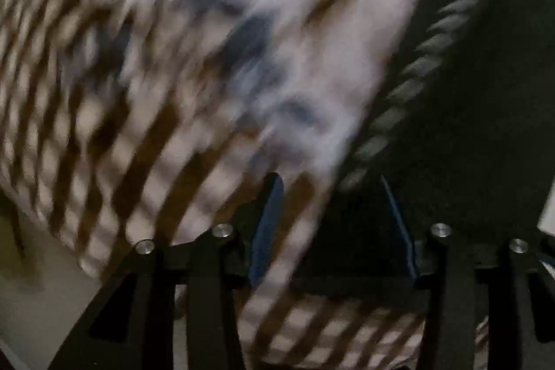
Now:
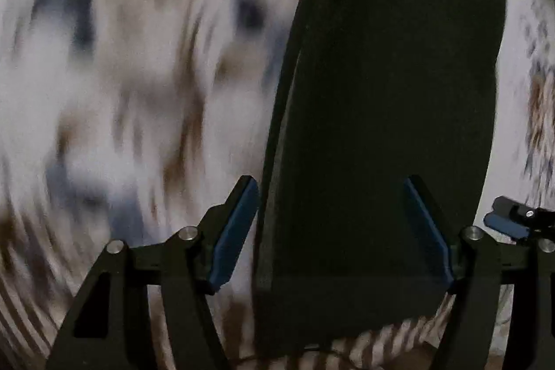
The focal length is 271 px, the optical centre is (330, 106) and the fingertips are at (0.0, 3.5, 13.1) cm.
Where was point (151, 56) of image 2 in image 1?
out of view
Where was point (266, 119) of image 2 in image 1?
[401, 10]
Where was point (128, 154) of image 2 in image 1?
out of view
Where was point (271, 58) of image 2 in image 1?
out of view
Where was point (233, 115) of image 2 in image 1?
out of view
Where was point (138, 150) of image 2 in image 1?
out of view
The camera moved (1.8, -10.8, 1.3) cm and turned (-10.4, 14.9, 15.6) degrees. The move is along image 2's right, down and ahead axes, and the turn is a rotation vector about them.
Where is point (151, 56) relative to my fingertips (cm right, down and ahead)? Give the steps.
Same point in image 1: out of view, so can't triangulate
Depth by eye ~ 11.8 cm
Right of the camera ~ -9.4 cm
Down from the camera ~ -2.6 cm
From the fingertips = (right, down, depth) - fingertips = (-9.4, -2.6, 11.8) - (0.0, 3.5, 13.1) = (-9.4, -6.1, -1.3) cm
If I closed now, would that point be between the fingertips? no
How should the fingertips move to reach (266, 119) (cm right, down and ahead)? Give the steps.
Same point in image 1: (401, 10)
Lens distortion: small
Corrected for the turn = (401, 10) rotated by (10.4, -14.9, -15.6) degrees = (296, -54)
Shift in y = -54 - 119 = -173 px
Pixels from centre = -54 - 106 = -160 px
Depth = (focal length * move down - pixels from centre * move ahead) / shift = (271 * (-10.8) - (-160) * 1.3) / (-173) = (-2926.8 - (-208)) / (-173) = -2718.8 / (-173) = 15.7 cm
Right of the camera = (x - centre x) * depth / focal length = (266 - 330) * 15.7 / 271 = -3.7 cm
Down from the camera = (y - centre y) * depth / focal length = (119 - 106) * 15.7 / 271 = 0.8 cm
From the fingertips = (right, down, depth) - fingertips = (-3.7, 0.8, 15.7) - (0.0, 3.5, 13.1) = (-3.7, -2.7, 2.6) cm
If I closed now, would that point be between the fingertips? no
